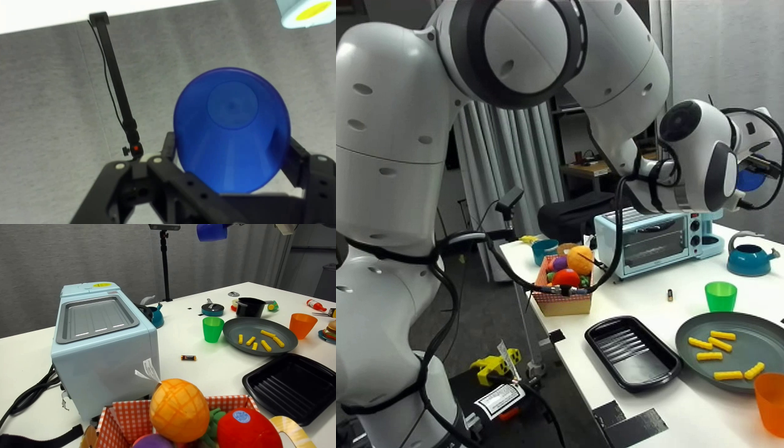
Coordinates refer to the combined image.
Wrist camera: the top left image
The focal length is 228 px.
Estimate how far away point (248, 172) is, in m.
0.15
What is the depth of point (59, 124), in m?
0.91
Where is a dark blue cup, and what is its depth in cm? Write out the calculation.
Pixel: (231, 131)
Endpoints: (174, 130), (290, 130)
Size in the image = 290 − 174 = 116 px
Physical size ≈ 7.4 cm
Depth = focal length × physical size ÷ size in the image = 228 × 7.4 ÷ 116 = 14.5 cm
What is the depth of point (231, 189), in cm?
15.2
